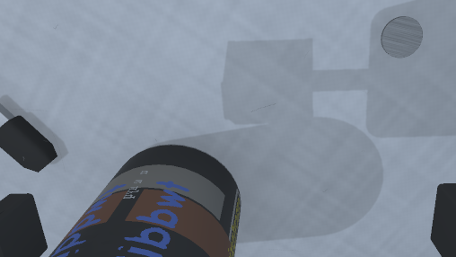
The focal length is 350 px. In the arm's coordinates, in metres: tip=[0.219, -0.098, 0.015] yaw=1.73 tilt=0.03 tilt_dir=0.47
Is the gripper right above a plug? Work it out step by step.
Plug: at (18, 137)
Where the gripper would land: (251, 115)
Error right in the image ≈ -0.108 m
Error up in the image ≈ -0.004 m
Image right, in the arm's axes = (cos(yaw), sin(yaw)) = (cos(1.73), sin(1.73)) = (-0.159, 0.987)
Image up, in the arm's axes = (-sin(yaw), cos(yaw)) = (-0.987, -0.159)
Move = error right × image right + error up × image up = -0.108 × (-0.159, 0.987) + (-0.004) × (-0.987, -0.159) = (0.021, -0.106) m
Goal = tip + move = (0.219, -0.098) + (0.021, -0.106) = (0.240, -0.204) m
Distance to move = √(0.021² + (-0.106)²) = 0.108 m
Lined up (within 0.02 m)? 0.108 ≥ 0.02, so no
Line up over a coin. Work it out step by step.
Coin: at (401, 37)
Where the gripper would land: (251, 115)
Error right in the image ≈ 0.069 m
Error up in the image ≈ 0.036 m
Image right, in the arm's axes = (cos(yaw), sin(yaw)) = (cos(1.73), sin(1.73)) = (-0.159, 0.987)
Image up, in the arm's axes = (-sin(yaw), cos(yaw)) = (-0.987, -0.159)
Move = error right × image right + error up × image up = 0.069 × (-0.159, 0.987) + 0.036 × (-0.987, -0.159) = (-0.047, 0.062) m
Goal = tip + move = (0.219, -0.098) + (-0.047, 0.062) = (0.172, -0.036) m
Distance to move = √((-0.047)² + 0.062²) = 0.078 m
Lined up before the move (within 0.02 m)? 0.078 ≥ 0.02, so no
